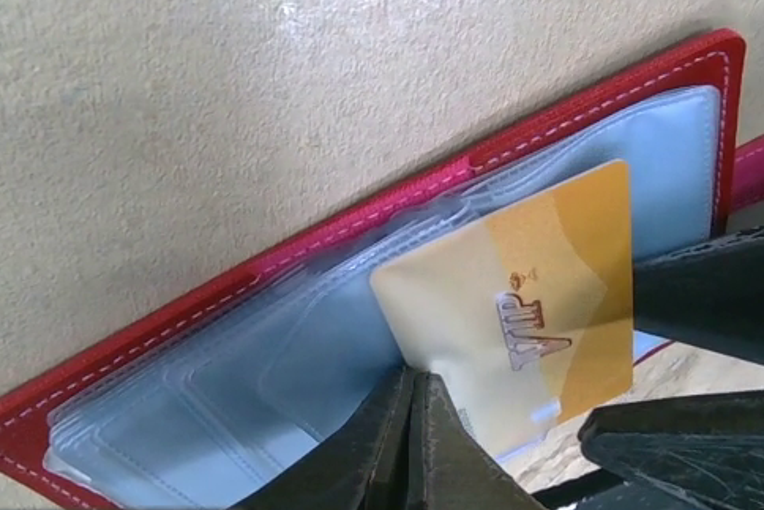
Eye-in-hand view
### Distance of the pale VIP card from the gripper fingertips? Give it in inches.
1.1 inches

